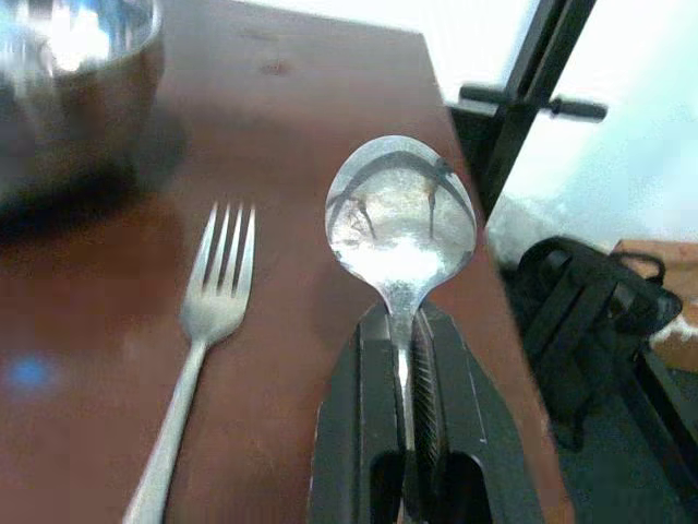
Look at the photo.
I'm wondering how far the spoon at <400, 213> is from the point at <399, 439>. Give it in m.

0.069 metres

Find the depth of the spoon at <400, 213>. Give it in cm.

12.5 centimetres

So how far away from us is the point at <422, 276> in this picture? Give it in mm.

114 millimetres

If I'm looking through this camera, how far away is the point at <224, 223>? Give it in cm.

19.5 centimetres

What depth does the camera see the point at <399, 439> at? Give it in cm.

6.9 centimetres

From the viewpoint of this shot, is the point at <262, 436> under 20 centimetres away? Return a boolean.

true

